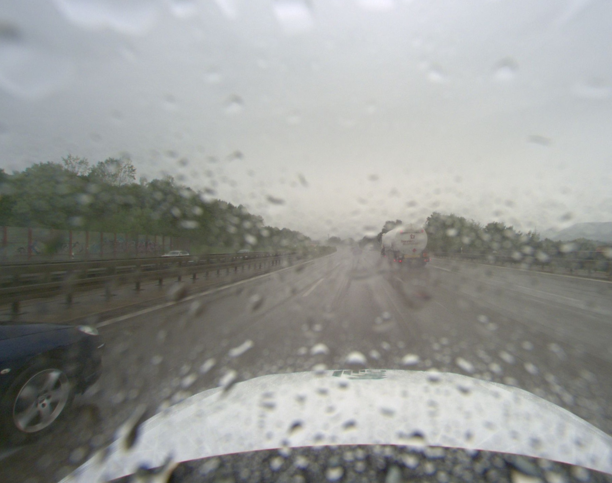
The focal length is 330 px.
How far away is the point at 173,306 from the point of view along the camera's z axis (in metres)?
10.5

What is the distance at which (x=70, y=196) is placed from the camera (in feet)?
186

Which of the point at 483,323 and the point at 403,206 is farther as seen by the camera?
the point at 403,206

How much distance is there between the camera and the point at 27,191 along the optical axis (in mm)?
53262

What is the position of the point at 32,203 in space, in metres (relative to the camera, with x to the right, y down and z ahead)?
(-32.06, -4.49, 44.88)

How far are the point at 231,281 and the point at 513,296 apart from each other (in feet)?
41.0

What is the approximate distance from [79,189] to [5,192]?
12.1m

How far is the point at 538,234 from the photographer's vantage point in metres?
48.2

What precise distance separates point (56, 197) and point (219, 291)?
1762 inches

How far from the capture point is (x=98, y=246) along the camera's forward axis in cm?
4033

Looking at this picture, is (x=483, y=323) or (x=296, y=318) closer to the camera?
(x=483, y=323)

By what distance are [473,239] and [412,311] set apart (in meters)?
37.4

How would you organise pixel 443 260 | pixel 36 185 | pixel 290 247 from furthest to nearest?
pixel 36 185 → pixel 290 247 → pixel 443 260

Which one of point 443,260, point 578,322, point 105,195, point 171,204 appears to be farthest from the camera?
point 171,204

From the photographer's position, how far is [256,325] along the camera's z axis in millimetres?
7048

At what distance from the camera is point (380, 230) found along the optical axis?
22.8 m

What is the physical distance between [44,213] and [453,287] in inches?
1917

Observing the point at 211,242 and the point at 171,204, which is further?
the point at 211,242

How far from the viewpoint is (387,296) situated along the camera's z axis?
73.8 feet

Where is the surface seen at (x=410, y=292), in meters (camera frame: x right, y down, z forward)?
(7.44, 3.55, 22.19)

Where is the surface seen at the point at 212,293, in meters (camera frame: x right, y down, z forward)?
(-3.29, 1.90, 12.74)

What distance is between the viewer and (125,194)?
69078mm

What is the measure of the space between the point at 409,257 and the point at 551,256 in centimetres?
886
